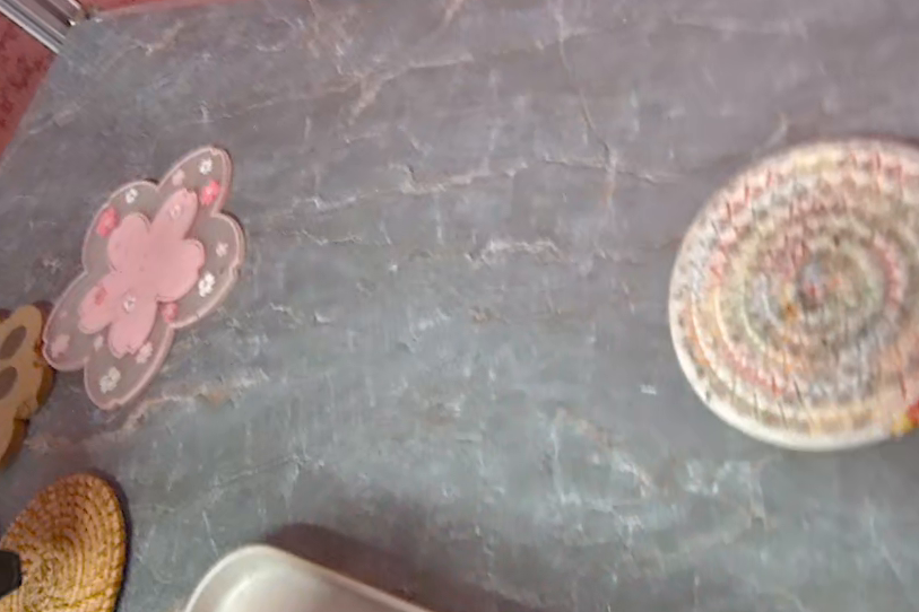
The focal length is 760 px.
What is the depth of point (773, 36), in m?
0.31
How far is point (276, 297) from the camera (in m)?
0.39
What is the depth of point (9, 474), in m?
0.44
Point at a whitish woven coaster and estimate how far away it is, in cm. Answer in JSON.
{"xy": [841, 278], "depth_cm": 25.2}
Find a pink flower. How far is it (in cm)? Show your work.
Position in the image: (155, 260)
Edges: (86, 330), (196, 201)
Size in pixels = sqrt((196 - 86)**2 + (330 - 201)**2) = 170 px
Physical size ~ 9.7 cm
Distance = focal length * physical size / size in pixels = 760 * 9.7 / 170 = 43.4 cm
